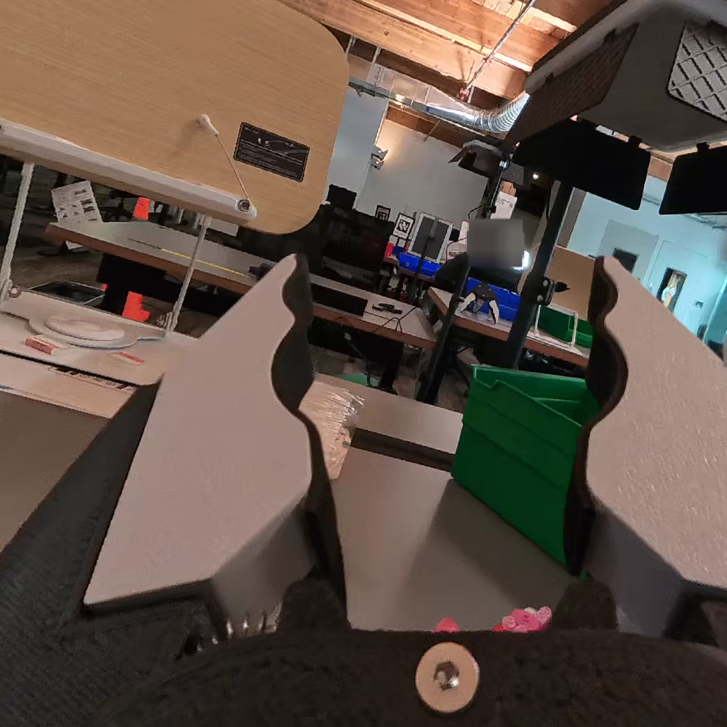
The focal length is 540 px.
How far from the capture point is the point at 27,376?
1.486 feet

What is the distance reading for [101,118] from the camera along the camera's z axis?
1.618ft

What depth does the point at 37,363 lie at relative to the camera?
0.476 meters

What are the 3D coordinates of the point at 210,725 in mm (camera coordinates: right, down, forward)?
(-12, 31, 54)

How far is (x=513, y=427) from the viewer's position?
42.6 cm

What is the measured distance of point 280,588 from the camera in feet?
0.251

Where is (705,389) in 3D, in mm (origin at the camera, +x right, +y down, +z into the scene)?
(57, 4, 81)

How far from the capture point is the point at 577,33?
0.431 meters

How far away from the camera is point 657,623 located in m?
0.065

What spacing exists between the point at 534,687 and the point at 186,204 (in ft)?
1.766

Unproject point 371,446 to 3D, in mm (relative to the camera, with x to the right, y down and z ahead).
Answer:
(15, 72, 512)

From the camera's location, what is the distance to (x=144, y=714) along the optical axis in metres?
0.056

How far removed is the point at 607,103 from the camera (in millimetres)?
502
